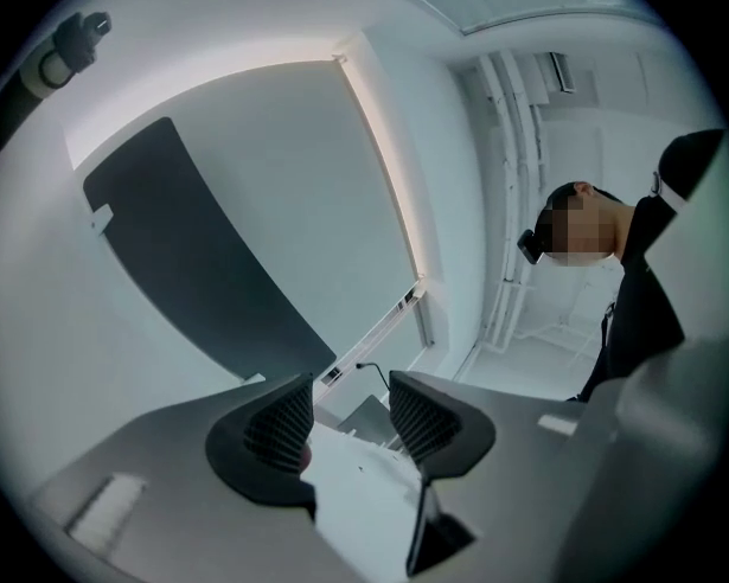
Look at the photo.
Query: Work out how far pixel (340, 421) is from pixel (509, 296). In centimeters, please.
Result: Roughly 217.4 cm.
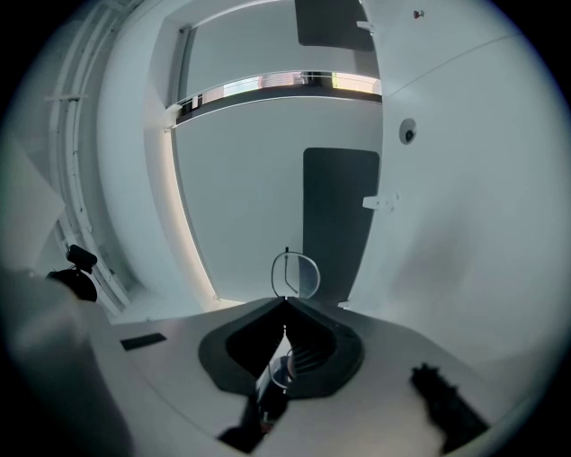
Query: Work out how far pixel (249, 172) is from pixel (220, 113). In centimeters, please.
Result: Roughly 33.0 cm.
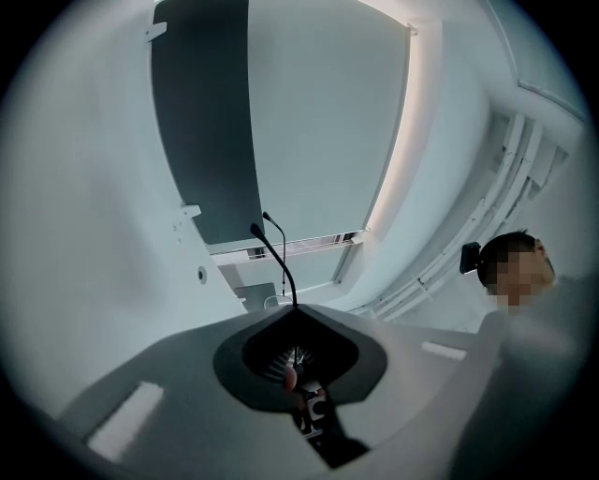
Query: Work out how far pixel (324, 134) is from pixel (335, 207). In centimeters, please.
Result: Roughly 40.1 cm.
